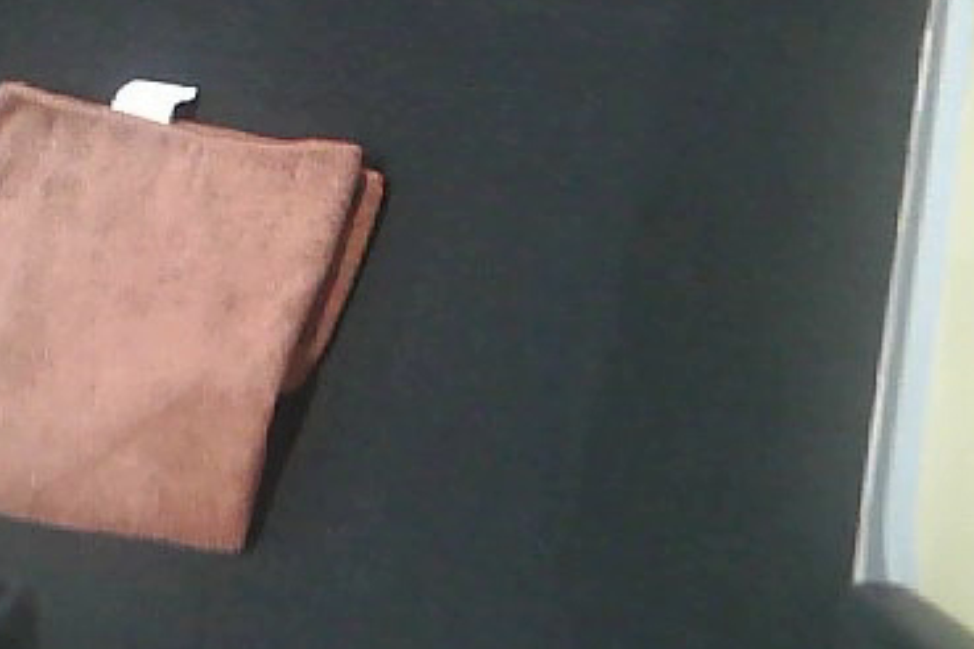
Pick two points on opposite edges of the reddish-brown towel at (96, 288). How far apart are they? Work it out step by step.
Physical size: about 16.4 cm
Opposite edges: (29, 517), (145, 122)
Apparent size = sqrt((145 - 29)^2 + (517 - 122)^2) = 412 px
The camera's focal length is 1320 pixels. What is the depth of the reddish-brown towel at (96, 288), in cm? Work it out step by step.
Depth = focal length * physical size / apparent size = 1320 * 16.4 / 412 = 52.5 cm
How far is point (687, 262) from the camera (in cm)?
47.7
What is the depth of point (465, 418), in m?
0.463
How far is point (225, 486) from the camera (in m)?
0.450
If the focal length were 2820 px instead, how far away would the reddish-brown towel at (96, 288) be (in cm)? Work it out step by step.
Depth = focal length * physical size / apparent size = 2820 * 16.4 / 412 = 112.3 cm
